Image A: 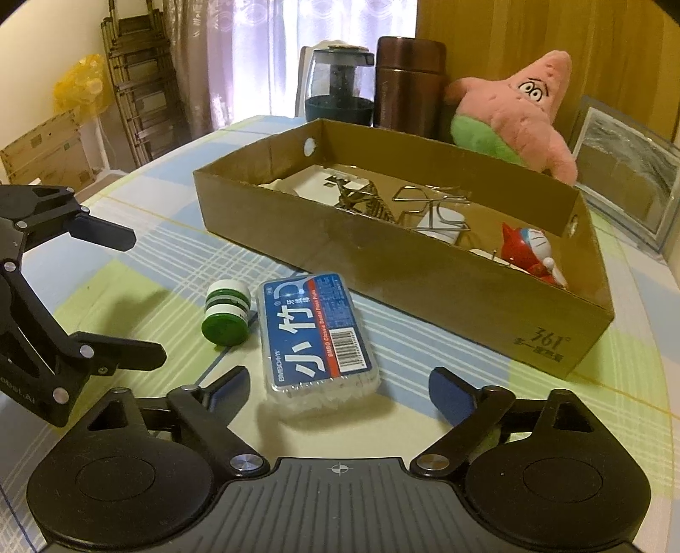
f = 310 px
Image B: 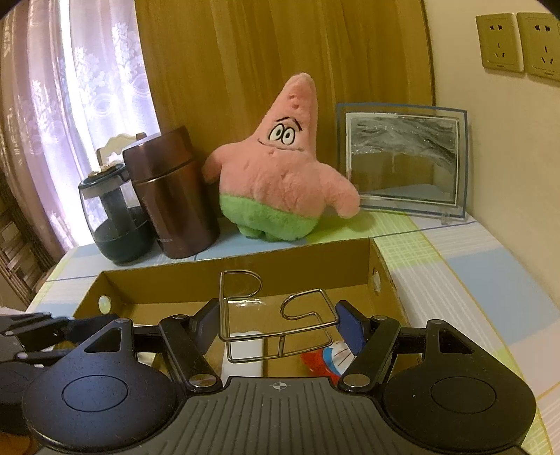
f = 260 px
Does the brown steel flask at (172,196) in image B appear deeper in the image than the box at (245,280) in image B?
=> yes
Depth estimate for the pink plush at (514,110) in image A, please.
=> around 32.4 centimeters
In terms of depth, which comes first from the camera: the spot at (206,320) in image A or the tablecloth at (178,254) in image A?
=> the spot at (206,320) in image A
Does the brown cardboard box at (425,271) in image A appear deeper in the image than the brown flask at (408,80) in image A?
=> no
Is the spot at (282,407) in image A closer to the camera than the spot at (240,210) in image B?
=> yes
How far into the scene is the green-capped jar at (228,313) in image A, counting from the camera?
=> around 18.3 centimeters
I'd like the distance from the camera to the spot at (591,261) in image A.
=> around 18.8 centimeters
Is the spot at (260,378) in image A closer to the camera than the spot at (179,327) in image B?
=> no
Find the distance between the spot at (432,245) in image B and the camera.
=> around 32.2 centimeters
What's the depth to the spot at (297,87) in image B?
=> around 32.0 centimeters
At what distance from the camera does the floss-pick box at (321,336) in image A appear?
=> around 16.5 centimeters
